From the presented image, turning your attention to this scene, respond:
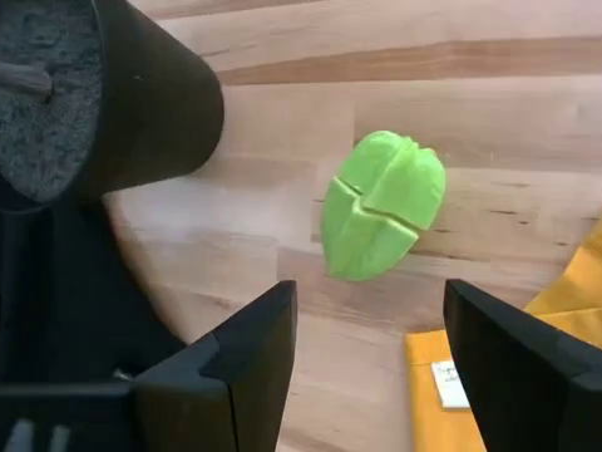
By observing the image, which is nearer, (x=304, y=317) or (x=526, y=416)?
(x=526, y=416)

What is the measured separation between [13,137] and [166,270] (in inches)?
4.63

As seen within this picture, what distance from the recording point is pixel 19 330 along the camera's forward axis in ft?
1.031

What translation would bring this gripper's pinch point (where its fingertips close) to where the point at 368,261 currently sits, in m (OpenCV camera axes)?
(0.012, -0.002, 0.086)

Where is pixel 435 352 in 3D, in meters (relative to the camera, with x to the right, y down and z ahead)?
(0.069, 0.064, 0.201)

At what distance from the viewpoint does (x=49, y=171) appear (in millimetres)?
205

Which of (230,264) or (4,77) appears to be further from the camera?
(230,264)

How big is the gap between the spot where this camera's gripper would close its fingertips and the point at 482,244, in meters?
0.116

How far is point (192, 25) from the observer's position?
0.264 m

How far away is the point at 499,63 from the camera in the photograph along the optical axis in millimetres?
188

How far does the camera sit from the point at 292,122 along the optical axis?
9.40 inches

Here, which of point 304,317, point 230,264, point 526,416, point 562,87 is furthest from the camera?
point 230,264

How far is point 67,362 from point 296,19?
304 millimetres

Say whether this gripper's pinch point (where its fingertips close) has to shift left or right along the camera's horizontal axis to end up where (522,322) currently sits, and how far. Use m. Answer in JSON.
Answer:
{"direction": "right", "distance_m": 0.022}

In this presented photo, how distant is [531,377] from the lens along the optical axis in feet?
0.208

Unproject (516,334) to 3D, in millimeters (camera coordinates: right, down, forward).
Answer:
(38, 19, 69)

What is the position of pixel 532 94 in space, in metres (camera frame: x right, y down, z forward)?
(0.110, -0.062, 0.183)

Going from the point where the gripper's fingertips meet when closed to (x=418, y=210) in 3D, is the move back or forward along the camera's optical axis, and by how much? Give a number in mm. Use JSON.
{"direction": "forward", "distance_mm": 72}

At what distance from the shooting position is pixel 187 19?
26.5 cm

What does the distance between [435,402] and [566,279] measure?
88mm

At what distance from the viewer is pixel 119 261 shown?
0.295m

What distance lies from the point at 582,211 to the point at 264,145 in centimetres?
17.4

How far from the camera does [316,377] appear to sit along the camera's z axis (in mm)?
246

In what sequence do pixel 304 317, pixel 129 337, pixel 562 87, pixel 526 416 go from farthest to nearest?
pixel 129 337 > pixel 304 317 > pixel 562 87 > pixel 526 416

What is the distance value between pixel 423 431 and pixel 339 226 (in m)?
0.114

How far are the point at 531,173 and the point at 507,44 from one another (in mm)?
63

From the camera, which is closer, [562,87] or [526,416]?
[526,416]
